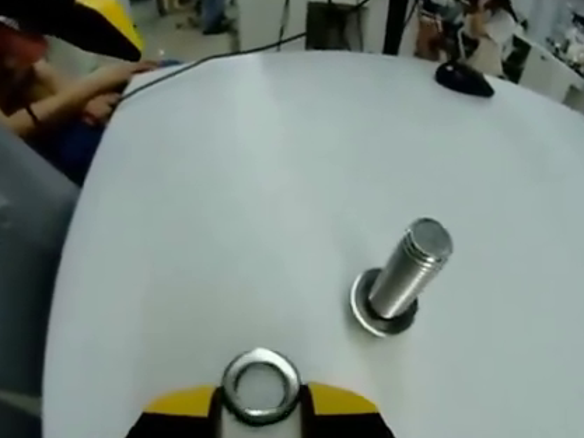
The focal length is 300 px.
Distance, the surface at [301, 323] to the surface at [67, 269]?
Around 155 millimetres.
Distance, the surface at [272, 59] to the surface at [115, 424]?
Around 416 millimetres.
Distance, the surface at [254, 253] to the surface at [457, 340]?
Around 127 millimetres.
What's the distance to the surface at [299, 18] from the camera position?
Around 1654 millimetres.
Which object has the greater depth, the surface at [67, 269] or the surface at [272, 59]?
The surface at [272, 59].
Which of these is closer to the viewer: the surface at [254, 253] or the surface at [115, 424]?
The surface at [115, 424].
How far away does the surface at [301, 323] sit from the point where this was shot?
Around 142 millimetres.
